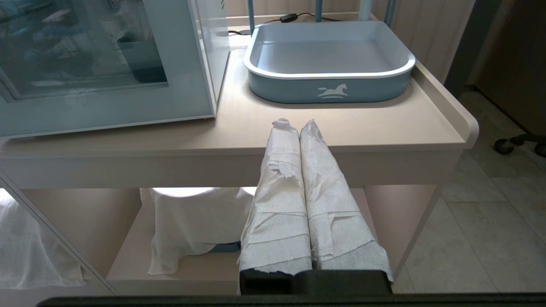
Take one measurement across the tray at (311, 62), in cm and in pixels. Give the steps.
Real size ≈ 33.4 cm
Edges: (245, 64), (415, 59)
Size in pixels = √((415 - 245)² + (64 - 59)²) = 170 px
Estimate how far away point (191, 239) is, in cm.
78.8
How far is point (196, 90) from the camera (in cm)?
46.2
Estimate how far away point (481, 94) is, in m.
2.069
